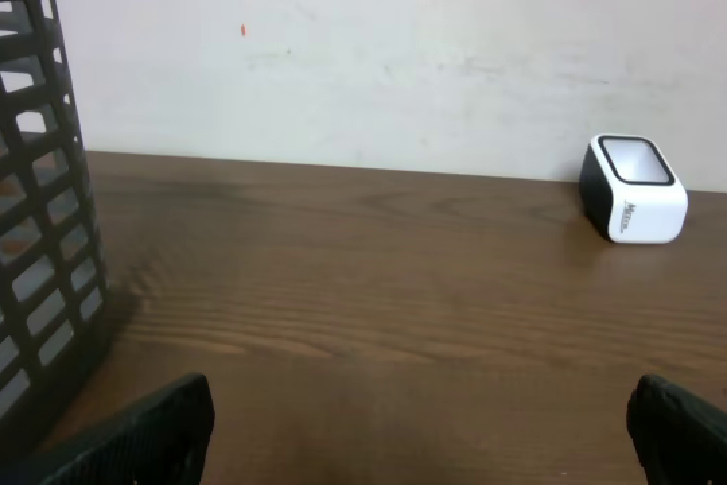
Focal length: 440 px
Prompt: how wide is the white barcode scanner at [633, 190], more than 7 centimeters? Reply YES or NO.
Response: YES

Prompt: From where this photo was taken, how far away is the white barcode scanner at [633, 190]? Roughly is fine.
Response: around 46 centimeters

